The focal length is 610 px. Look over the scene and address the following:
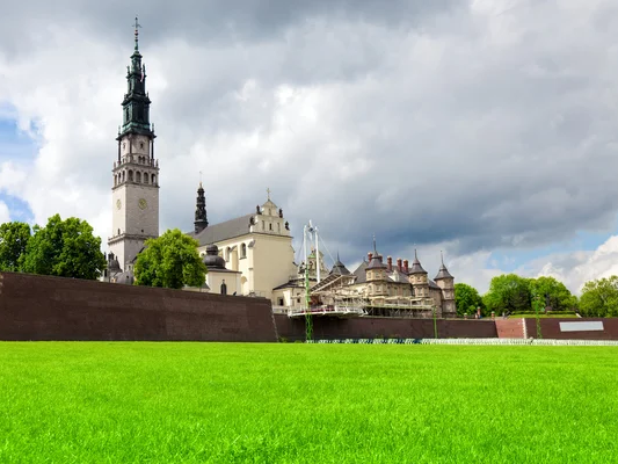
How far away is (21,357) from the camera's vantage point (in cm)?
1754

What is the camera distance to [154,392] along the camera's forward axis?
9.75 m

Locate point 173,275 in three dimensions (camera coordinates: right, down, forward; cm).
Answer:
(-1577, 506, 7045)

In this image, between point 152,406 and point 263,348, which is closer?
point 152,406

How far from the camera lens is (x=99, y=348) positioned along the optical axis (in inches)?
981

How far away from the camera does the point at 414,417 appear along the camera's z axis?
746 cm

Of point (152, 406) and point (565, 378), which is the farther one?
point (565, 378)

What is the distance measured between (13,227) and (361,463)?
7382 centimetres

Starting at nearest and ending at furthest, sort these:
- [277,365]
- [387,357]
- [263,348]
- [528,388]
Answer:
[528,388] < [277,365] < [387,357] < [263,348]

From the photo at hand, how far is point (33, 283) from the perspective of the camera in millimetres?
38992

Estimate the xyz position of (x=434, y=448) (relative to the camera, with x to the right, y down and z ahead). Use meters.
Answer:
(1.20, 2.07, 5.86)

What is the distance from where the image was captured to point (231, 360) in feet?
59.5

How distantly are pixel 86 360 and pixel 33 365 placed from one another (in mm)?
2475

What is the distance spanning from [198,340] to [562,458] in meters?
46.1

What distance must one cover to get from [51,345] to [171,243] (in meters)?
44.5

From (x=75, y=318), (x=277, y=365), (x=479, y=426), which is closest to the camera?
(x=479, y=426)

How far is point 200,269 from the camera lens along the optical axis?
72.2 m

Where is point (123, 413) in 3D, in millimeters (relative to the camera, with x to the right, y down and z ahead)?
(-2325, 2275, 7583)

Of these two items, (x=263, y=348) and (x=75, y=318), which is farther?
(x=75, y=318)

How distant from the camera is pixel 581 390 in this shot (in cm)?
1058

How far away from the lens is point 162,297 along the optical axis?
47.9 m

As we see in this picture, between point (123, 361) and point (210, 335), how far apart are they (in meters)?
35.0

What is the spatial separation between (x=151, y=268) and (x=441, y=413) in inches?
2620
